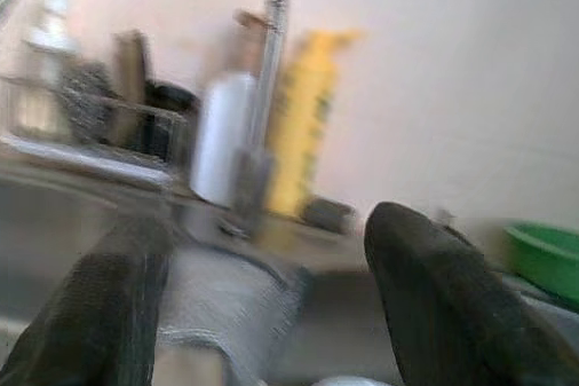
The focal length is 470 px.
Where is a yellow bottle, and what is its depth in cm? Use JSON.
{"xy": [300, 113], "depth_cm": 45.7}
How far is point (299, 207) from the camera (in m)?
0.489
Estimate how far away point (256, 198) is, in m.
0.413
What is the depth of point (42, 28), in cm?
49.7
